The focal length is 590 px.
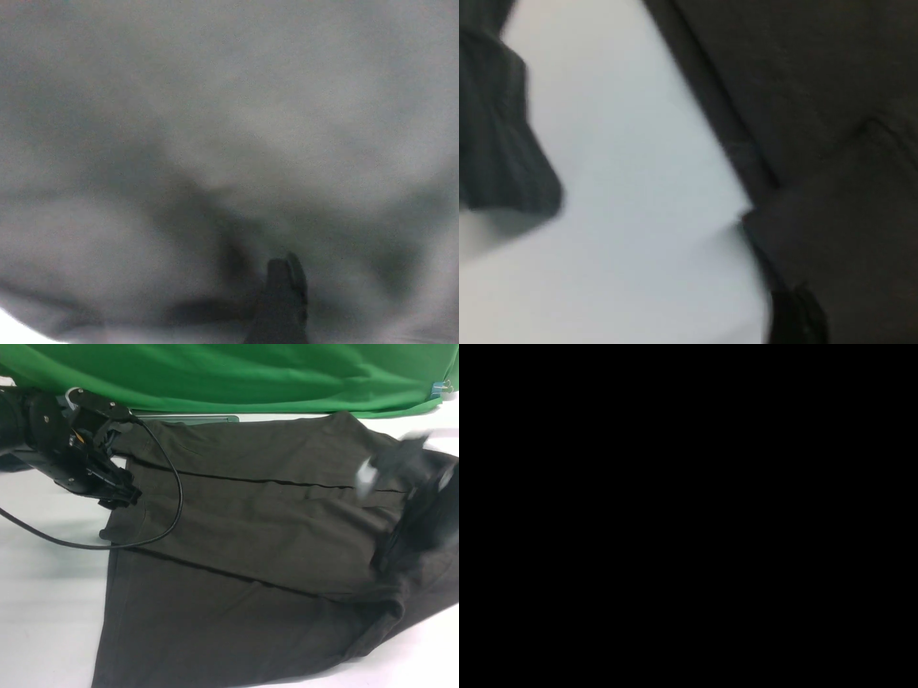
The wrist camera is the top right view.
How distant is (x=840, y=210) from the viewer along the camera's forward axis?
0.18 meters

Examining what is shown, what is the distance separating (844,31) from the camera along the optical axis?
187 millimetres

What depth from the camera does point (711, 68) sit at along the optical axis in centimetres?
19.2

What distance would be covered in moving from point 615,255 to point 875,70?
100mm

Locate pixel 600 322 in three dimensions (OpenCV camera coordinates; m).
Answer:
(-0.028, 0.048, 0.188)

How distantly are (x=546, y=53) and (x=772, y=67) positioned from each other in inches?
2.96

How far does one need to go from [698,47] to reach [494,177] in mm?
76

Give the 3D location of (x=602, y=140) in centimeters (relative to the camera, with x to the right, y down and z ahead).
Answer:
(-2.8, -1.0, 19.4)

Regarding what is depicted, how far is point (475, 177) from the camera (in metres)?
0.16

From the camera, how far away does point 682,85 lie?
0.19 meters

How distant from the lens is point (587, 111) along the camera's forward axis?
0.20 meters

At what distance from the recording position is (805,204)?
0.18 meters

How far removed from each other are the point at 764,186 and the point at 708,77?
4.0 centimetres

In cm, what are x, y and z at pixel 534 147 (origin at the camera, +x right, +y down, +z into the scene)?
(-4.9, -0.8, 18.9)

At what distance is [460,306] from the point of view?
194 millimetres

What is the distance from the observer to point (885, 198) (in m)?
0.18

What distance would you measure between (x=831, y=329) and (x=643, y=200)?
0.07m

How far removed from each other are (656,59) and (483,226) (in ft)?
0.26
